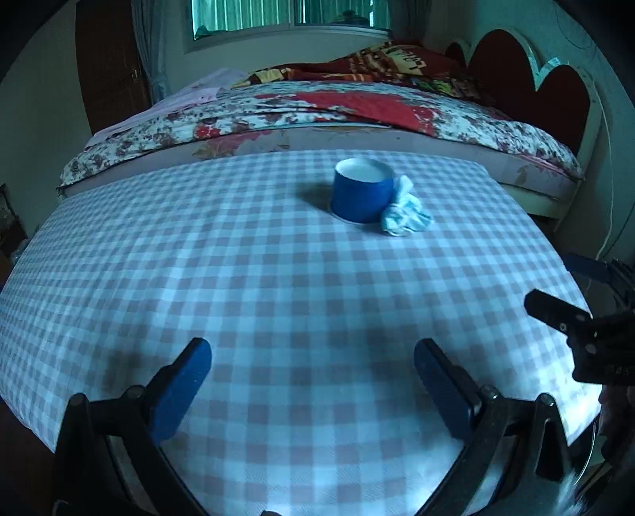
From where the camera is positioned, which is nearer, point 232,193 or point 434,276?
point 434,276

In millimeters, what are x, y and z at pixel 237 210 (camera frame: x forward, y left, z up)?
(295, 93, 77)

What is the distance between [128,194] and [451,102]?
3.746 ft

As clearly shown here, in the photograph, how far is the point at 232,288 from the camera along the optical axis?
0.212 metres

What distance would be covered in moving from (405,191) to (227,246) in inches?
8.05

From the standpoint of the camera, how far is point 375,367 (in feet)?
0.523

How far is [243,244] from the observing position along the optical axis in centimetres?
25.1

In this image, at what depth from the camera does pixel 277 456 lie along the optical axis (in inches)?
4.74

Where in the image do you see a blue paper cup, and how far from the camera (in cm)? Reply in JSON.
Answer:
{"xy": [362, 189], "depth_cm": 24.0}

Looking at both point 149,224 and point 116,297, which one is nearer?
point 116,297

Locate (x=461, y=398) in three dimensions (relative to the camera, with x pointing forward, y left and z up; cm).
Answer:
(6.1, -5.1, -4.3)

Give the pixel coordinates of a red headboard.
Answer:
(528, 79)

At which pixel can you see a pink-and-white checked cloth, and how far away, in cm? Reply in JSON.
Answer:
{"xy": [258, 286], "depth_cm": 21.3}

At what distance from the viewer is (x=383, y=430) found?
0.129 m

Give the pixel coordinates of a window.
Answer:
[289, 15]

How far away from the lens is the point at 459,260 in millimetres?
223

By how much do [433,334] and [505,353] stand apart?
0.075 metres

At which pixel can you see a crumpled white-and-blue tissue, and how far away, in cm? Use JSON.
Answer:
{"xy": [404, 210], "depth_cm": 24.3}

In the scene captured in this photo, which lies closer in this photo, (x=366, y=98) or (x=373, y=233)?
(x=373, y=233)

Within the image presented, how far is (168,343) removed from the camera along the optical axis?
0.173 meters

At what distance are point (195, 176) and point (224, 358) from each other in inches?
13.50

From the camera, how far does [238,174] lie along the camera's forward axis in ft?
1.192

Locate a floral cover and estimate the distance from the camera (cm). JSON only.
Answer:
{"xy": [317, 111], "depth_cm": 42.6}
